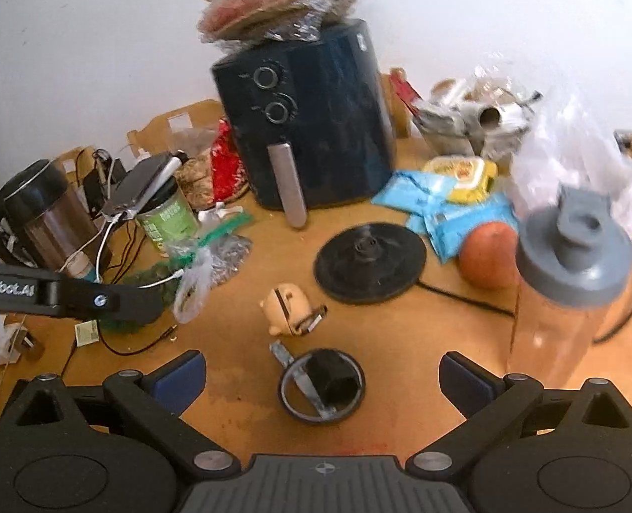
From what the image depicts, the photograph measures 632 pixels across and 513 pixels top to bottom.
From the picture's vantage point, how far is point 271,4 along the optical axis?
0.40 m

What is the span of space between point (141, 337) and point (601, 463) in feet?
1.87

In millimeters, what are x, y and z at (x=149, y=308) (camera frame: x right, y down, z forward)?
(-88, 27, 183)

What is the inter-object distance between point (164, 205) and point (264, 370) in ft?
1.14

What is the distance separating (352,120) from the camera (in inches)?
20.79

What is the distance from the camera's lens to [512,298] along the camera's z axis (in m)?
0.40

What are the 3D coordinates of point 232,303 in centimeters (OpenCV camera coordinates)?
(-11.8, 6.6, 51.9)

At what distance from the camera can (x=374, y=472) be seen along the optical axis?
0.05 metres

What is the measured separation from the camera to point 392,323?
0.42m

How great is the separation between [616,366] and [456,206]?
1.039 feet

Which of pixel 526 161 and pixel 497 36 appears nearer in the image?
pixel 526 161

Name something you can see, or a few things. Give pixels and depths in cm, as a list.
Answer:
- bench (429, 341): 38.9 cm
- tall shaker bottle (566, 286): 19.5 cm
- air fryer (309, 117): 51.7 cm

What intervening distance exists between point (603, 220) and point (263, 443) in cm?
35.4

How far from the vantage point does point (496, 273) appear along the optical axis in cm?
38.9

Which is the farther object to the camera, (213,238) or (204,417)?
(213,238)

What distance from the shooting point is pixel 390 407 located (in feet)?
1.13

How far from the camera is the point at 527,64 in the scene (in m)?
0.58

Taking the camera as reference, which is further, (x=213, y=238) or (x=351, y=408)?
(x=213, y=238)
